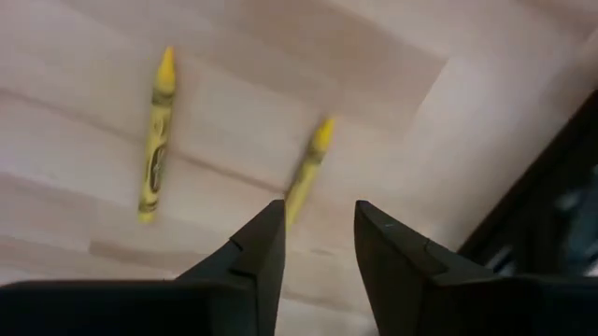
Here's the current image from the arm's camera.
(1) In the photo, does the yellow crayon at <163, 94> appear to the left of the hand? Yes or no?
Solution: Yes
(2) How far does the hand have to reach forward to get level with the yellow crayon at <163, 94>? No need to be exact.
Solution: Around 4 centimeters forward.
